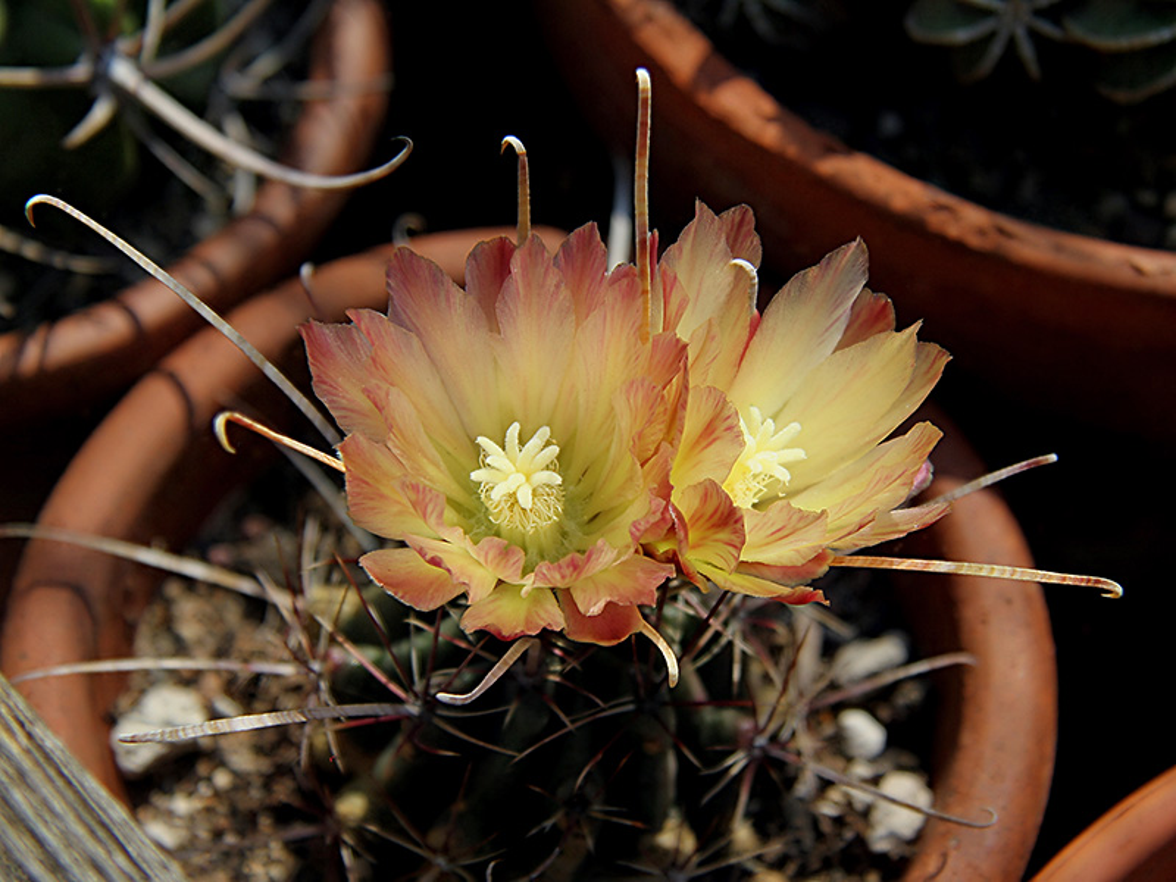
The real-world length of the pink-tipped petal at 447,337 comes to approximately 34 mm.
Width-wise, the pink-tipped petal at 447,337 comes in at 12 mm.
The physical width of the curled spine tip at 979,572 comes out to 2 mm.
